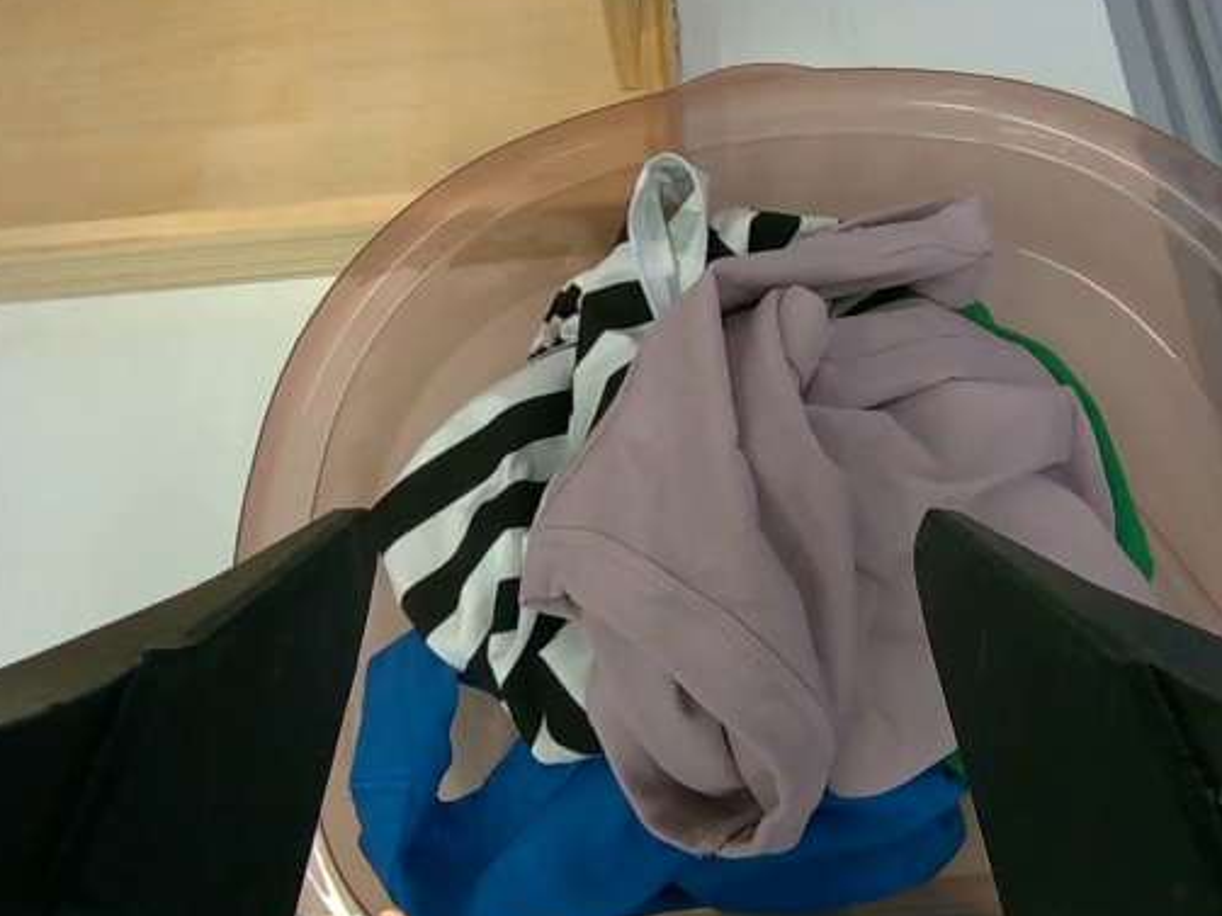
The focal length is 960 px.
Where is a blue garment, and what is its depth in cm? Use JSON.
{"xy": [542, 851], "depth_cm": 34.9}
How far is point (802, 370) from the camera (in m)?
0.315
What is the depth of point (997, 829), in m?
0.116
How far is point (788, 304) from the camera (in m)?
0.324
